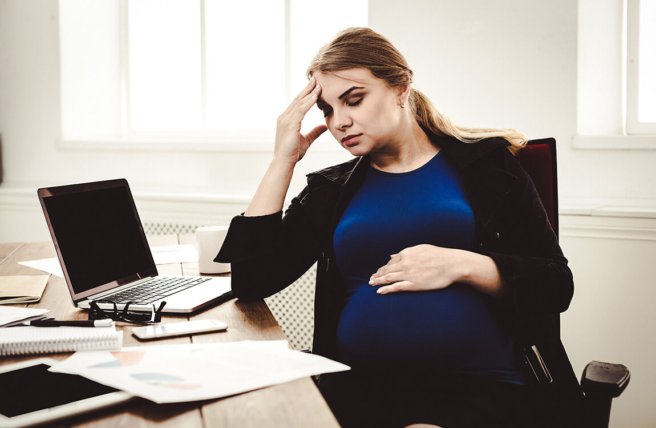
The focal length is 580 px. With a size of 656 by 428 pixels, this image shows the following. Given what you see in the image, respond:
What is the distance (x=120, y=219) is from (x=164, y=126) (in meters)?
1.96

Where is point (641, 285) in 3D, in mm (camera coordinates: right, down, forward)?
(991, 224, 1817)

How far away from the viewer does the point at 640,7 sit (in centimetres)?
201

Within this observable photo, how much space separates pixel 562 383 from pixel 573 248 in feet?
2.83

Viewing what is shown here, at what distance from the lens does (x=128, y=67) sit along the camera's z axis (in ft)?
10.3

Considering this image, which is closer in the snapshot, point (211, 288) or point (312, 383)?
point (312, 383)

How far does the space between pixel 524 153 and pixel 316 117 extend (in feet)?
4.92

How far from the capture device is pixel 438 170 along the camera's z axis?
4.38ft

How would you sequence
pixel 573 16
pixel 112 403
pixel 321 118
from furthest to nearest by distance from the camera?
1. pixel 321 118
2. pixel 573 16
3. pixel 112 403

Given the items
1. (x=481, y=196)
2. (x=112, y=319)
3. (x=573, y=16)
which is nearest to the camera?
(x=112, y=319)

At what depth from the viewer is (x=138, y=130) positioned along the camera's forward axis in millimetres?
3148

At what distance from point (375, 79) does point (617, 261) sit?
109 centimetres

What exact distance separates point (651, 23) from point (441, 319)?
60.7 inches

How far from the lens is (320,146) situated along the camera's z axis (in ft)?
8.02

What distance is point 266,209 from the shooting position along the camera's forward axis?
1328mm

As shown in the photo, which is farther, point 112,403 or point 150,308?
point 150,308

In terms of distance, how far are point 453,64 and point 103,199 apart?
1.38m

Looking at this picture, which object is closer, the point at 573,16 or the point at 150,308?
the point at 150,308

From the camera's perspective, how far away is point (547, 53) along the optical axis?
6.45 ft

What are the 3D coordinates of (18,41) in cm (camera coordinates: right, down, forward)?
(-162, -91, 302)

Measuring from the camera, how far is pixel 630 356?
6.02 ft

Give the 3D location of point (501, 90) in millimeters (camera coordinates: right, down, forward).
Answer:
(615, -439, 2043)

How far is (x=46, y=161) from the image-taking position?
120 inches
